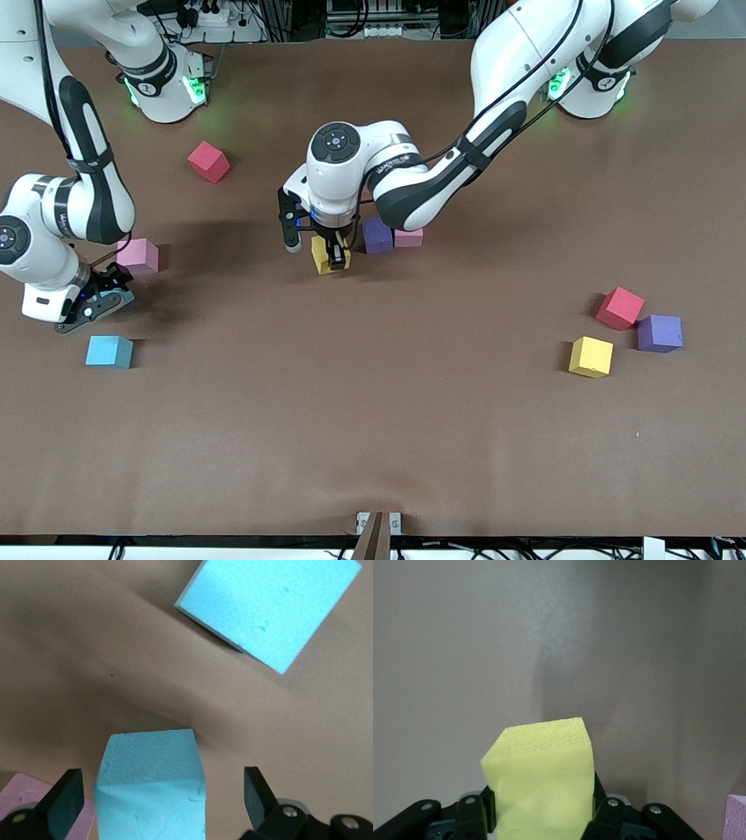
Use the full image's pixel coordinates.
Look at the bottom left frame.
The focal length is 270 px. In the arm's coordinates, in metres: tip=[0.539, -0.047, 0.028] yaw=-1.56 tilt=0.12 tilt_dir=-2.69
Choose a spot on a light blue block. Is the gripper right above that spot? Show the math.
Light blue block: pixel (152, 783)
Going straight down, the gripper lands at: (163, 770)
Offset right in the image ≈ -0.006 m
Offset up in the image ≈ 0.009 m (measured parallel to the ground, though from here the point appears below the landing spot)
Image right, in the arm's axes = (cos(yaw), sin(yaw)) = (cos(-1.56), sin(-1.56)) = (0.011, -1.000)
Image up, in the arm's axes = (-sin(yaw), cos(yaw)) = (1.000, 0.011)
Move = offset right × image right + offset up × image up = -0.006 × (0.011, -1.000) + 0.009 × (1.000, 0.011) = (0.009, 0.006) m
Target = tip + move = (0.539, -0.047) + (0.009, 0.006) = (0.548, -0.041) m
Length of the move = √(0.009² + 0.006²) = 0.011 m
Lined up (within 0.02 m)? 0.011 < 0.02, so yes
